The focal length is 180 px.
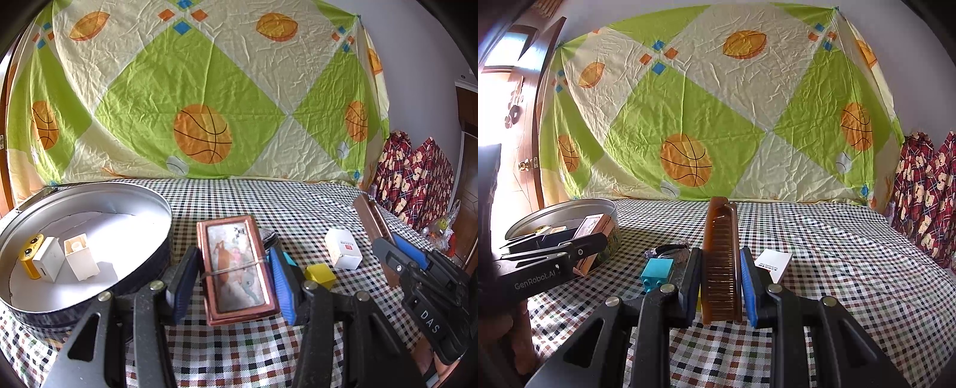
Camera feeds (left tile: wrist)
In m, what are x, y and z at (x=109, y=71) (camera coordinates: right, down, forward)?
(-0.315, -0.337, 0.286)

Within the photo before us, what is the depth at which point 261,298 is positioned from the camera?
0.10 m

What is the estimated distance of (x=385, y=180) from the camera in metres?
0.60

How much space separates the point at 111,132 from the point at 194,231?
366 mm

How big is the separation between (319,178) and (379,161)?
0.39 meters

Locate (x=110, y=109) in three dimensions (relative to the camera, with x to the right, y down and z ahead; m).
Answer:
(-0.314, -0.243, 0.340)

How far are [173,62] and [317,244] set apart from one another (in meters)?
0.51

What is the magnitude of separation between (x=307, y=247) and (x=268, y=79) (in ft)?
1.41

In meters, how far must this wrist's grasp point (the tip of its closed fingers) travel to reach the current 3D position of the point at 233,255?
0.02

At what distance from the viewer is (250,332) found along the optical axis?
135 mm

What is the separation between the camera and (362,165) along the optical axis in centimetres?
56.5

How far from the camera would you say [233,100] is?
41.1 centimetres

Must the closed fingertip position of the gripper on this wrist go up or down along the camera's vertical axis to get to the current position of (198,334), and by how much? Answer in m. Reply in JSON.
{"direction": "down", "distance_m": 0.079}

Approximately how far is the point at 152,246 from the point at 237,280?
0.16 m

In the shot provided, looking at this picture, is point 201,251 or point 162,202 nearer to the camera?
point 201,251

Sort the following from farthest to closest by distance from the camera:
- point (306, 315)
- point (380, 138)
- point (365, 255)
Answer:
point (380, 138)
point (365, 255)
point (306, 315)

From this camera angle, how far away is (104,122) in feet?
1.17

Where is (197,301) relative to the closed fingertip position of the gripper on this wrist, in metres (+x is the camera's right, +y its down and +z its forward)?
(-0.036, 0.063, 0.031)

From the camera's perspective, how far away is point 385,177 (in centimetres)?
59.9

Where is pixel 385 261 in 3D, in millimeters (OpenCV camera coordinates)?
(131, 50, 112)

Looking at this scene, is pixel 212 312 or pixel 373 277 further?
pixel 373 277

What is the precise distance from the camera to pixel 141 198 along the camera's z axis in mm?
257

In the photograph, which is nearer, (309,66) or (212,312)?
(212,312)

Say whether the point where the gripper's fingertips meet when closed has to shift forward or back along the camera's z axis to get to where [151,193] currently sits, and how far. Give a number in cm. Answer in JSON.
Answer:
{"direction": "forward", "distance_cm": 11.1}

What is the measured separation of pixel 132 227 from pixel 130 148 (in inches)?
10.70

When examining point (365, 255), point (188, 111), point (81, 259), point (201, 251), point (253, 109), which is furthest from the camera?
point (253, 109)

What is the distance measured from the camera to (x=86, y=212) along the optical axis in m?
0.25
